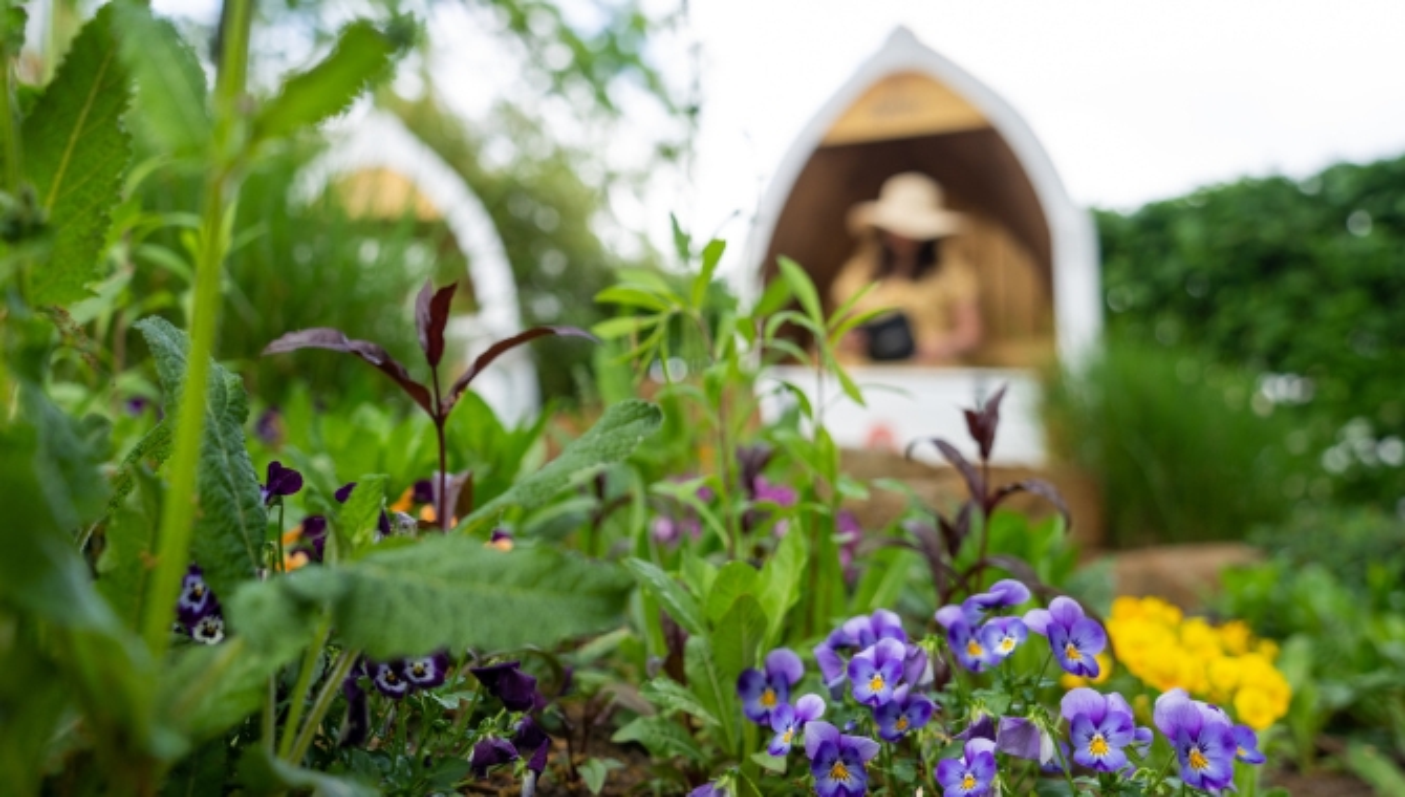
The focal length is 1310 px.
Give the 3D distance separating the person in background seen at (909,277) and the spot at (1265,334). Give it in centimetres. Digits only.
131

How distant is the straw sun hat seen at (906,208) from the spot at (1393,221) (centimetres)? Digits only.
150

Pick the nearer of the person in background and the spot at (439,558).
spot at (439,558)

